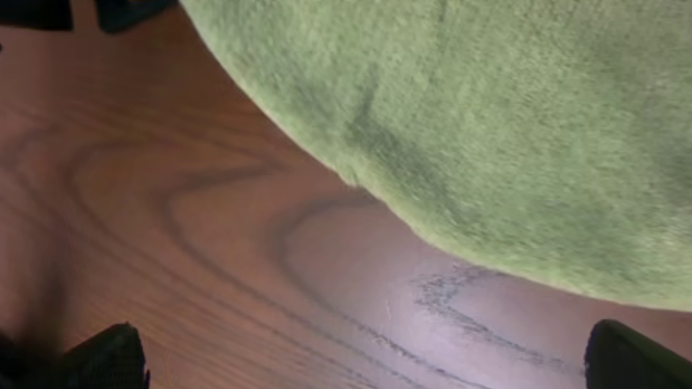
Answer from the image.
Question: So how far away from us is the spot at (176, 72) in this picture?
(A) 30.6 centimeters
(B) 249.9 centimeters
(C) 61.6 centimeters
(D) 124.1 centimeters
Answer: (A) 30.6 centimeters

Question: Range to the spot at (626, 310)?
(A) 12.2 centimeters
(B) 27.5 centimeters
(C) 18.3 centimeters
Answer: (C) 18.3 centimeters

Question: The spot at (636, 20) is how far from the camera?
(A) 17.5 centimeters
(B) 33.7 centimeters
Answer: (A) 17.5 centimeters

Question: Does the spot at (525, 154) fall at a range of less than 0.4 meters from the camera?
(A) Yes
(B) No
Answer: (A) Yes

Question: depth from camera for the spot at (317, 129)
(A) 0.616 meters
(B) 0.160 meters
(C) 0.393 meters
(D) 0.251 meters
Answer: (D) 0.251 meters

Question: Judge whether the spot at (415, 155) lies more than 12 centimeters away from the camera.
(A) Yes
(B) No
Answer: (A) Yes

